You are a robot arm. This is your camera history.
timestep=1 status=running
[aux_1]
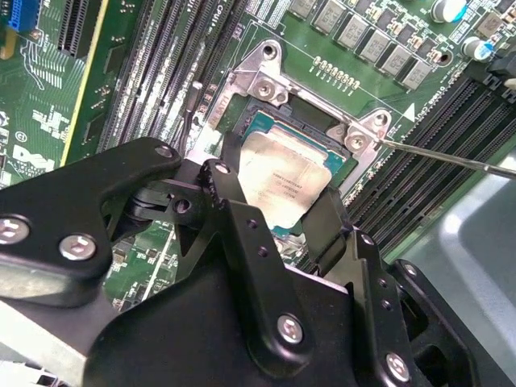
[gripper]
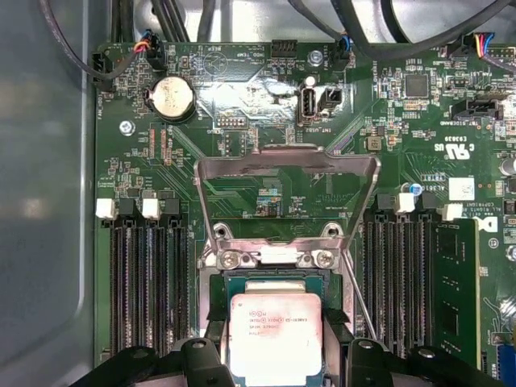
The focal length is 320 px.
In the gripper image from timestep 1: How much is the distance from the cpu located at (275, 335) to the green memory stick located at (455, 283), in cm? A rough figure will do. 8 cm
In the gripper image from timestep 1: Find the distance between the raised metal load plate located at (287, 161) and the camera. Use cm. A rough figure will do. 16 cm
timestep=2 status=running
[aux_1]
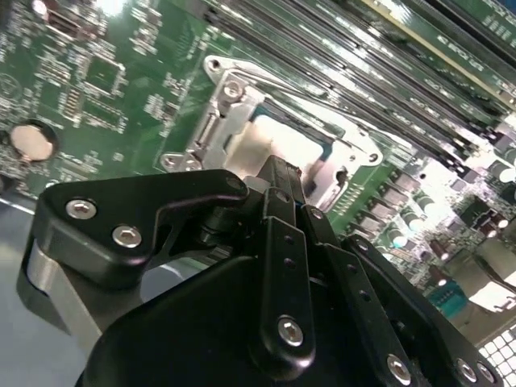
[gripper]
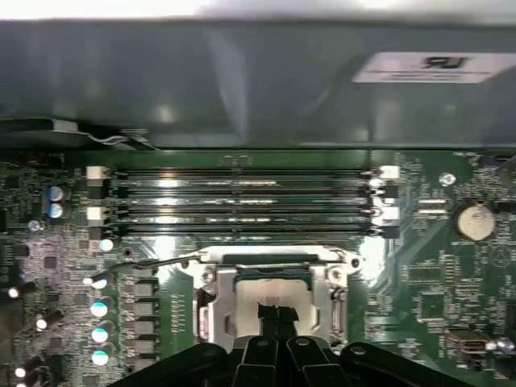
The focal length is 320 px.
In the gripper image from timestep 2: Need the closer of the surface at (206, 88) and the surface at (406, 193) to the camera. The surface at (206, 88)
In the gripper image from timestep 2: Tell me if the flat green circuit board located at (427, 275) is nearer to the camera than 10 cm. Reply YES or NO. NO
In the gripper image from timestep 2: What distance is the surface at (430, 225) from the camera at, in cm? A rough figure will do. 18 cm
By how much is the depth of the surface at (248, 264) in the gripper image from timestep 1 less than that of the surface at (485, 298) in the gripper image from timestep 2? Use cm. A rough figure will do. 3 cm
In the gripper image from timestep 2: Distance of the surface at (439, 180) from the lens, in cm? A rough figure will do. 18 cm
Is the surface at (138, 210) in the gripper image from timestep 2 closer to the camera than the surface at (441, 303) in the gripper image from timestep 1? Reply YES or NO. NO
